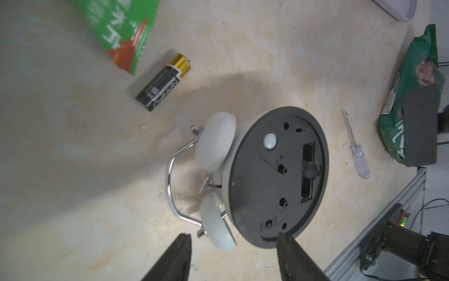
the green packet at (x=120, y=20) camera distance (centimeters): 8
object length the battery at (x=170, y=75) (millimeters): 48
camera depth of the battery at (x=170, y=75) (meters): 0.12
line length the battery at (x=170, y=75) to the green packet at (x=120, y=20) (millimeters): 43
